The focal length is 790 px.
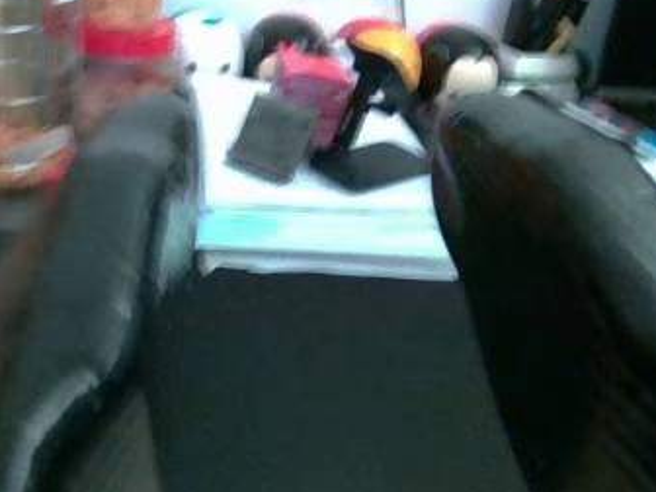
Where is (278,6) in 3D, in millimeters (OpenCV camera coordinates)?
(-62, -297, 958)

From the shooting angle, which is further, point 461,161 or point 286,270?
point 286,270

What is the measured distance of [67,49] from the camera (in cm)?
68.6

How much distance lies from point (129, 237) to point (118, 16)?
73.7 cm

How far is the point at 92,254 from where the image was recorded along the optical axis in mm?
60

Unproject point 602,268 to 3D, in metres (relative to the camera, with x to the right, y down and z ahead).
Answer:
(0.021, 0.001, 0.065)

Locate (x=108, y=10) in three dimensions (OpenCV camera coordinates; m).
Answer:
(-0.214, -0.229, 0.732)

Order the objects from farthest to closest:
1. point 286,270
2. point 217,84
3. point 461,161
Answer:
point 217,84, point 286,270, point 461,161

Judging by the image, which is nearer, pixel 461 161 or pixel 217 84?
pixel 461 161

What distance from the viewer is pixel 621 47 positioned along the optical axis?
91.1 cm

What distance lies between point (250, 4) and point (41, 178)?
39.6cm

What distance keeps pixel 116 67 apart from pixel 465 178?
71.8cm

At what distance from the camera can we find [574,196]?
0.070 metres

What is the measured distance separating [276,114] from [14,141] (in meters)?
0.244

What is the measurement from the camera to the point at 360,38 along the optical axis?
906 mm

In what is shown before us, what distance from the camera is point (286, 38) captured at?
90.0cm

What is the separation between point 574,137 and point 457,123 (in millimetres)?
17

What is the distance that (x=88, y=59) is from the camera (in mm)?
736

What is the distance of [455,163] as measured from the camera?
0.090 metres

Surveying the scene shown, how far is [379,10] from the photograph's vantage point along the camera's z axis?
3.217 feet

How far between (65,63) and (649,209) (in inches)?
27.51

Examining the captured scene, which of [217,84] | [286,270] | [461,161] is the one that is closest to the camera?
[461,161]
